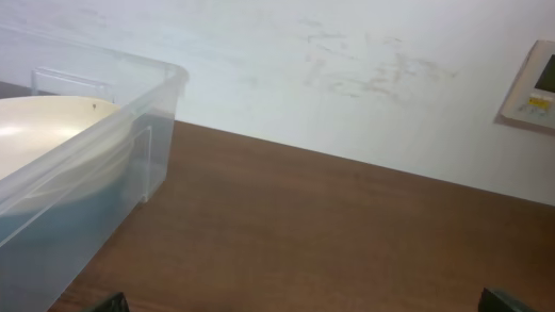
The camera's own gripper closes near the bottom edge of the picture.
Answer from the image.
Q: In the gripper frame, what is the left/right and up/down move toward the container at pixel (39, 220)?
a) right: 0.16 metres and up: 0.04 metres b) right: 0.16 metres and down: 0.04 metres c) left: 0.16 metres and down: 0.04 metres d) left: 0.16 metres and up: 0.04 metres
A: c)
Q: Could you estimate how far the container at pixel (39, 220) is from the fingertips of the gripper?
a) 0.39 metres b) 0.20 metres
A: b)
